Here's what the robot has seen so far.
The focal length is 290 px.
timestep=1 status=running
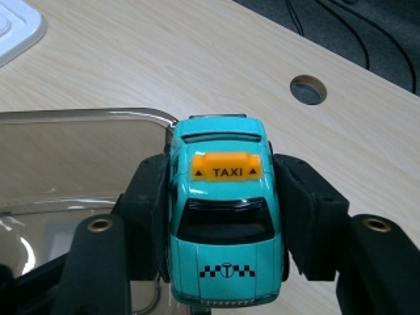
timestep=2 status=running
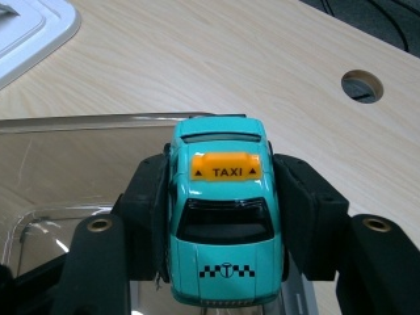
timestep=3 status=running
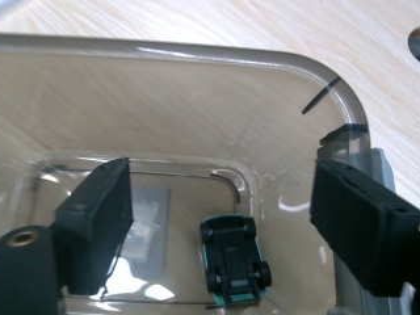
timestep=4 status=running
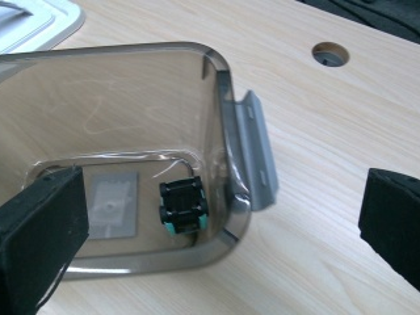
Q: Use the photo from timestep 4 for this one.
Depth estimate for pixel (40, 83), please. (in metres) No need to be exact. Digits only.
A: 0.23
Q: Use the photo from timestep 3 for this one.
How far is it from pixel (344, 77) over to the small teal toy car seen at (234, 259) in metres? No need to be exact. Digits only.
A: 0.21
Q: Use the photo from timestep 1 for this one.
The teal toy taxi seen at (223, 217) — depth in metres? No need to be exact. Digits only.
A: 0.08
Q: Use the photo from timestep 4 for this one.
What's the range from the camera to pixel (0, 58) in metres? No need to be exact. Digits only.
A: 0.21
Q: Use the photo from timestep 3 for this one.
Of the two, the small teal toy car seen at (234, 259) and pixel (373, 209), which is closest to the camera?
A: pixel (373, 209)
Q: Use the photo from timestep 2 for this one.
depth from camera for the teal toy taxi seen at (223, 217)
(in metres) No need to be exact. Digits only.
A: 0.08
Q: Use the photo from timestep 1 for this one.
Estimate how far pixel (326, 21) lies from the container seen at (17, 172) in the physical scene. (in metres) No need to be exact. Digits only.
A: 1.53
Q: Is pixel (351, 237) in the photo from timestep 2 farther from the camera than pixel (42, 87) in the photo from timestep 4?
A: No.
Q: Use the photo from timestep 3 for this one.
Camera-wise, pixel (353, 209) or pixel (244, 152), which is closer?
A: pixel (353, 209)
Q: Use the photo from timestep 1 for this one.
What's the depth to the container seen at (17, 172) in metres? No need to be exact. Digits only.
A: 0.24
